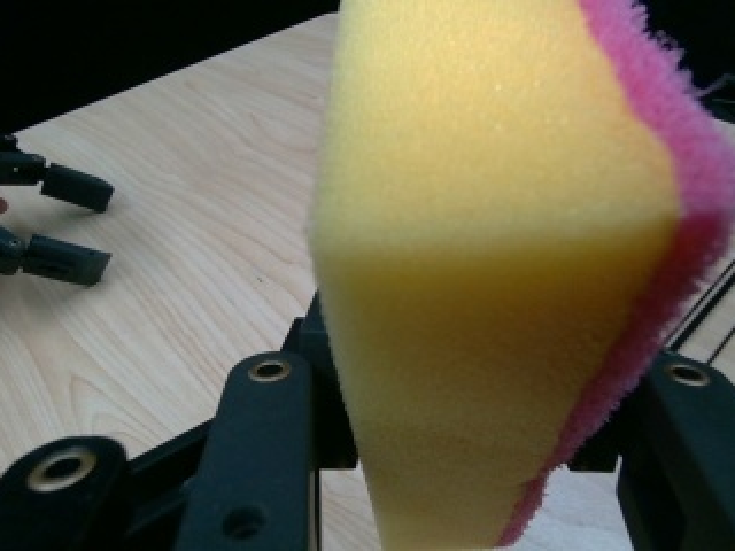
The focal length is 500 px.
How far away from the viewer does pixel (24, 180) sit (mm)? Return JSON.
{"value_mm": 345}
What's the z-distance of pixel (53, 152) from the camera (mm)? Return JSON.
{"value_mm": 454}
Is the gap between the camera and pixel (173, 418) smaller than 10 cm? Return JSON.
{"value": false}
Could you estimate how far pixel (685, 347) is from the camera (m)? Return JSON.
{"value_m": 0.235}
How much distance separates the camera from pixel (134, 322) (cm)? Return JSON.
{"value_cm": 29.5}
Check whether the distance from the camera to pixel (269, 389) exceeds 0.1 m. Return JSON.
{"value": false}
